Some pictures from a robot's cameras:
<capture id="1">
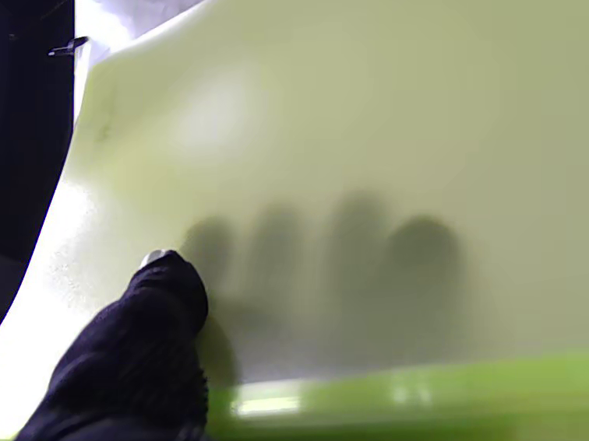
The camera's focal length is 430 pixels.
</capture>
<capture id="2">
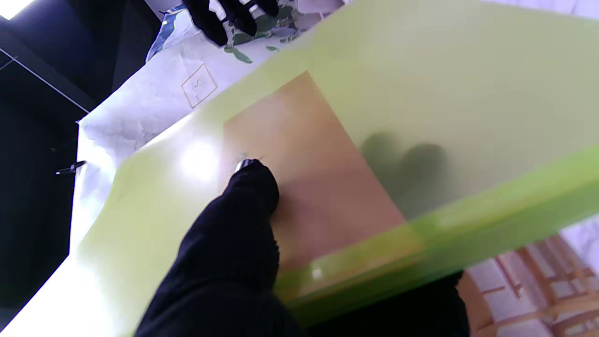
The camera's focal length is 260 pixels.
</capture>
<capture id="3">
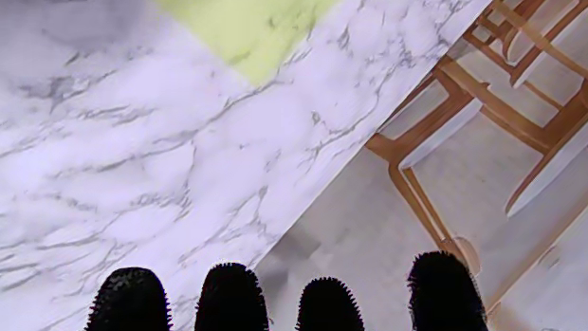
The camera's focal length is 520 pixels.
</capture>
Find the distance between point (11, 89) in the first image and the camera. approx. 8.8 ft
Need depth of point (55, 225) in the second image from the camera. approx. 7.7 ft
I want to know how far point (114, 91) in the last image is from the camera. approx. 0.7 ft
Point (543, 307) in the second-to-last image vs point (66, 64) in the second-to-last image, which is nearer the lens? point (543, 307) in the second-to-last image
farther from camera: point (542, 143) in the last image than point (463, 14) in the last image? yes
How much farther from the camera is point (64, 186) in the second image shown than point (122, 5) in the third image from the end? 5.4 ft
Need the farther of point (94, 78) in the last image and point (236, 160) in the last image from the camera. point (236, 160) in the last image
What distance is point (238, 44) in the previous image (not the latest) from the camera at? approx. 2.5 ft
